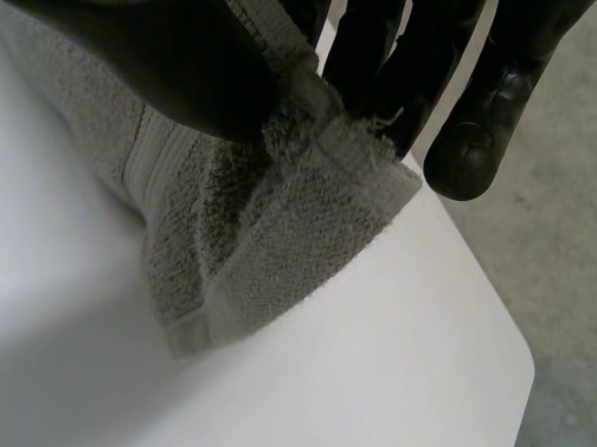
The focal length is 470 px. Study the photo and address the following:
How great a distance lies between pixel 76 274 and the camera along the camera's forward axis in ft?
0.98

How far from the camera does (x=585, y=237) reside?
640 millimetres

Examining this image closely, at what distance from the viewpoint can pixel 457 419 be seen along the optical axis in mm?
509

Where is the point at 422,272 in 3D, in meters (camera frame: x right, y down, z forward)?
(0.157, 0.062, 0.590)

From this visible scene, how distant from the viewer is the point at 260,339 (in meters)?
0.37

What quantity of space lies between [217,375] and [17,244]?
15.4cm

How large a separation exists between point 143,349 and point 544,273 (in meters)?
0.60

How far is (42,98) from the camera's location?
1.079 ft

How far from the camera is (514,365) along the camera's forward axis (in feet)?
2.17

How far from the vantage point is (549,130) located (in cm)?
62.9

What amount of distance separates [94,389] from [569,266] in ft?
2.10

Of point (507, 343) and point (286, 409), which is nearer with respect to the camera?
point (286, 409)

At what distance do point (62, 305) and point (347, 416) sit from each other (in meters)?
0.24

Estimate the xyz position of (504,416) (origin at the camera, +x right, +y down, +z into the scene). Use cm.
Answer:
(25.7, 24.2, 58.2)

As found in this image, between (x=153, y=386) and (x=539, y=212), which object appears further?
(x=539, y=212)

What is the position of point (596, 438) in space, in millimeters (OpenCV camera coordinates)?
(456, 329, 708)

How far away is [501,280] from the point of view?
2.383 feet

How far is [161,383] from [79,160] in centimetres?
16.4

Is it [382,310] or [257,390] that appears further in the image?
[382,310]

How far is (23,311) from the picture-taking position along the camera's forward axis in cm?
27.3

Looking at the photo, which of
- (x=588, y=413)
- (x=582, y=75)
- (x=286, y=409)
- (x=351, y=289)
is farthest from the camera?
(x=588, y=413)

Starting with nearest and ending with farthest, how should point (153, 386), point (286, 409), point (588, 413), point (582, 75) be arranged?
point (153, 386) → point (286, 409) → point (582, 75) → point (588, 413)

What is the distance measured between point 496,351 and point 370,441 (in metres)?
0.32
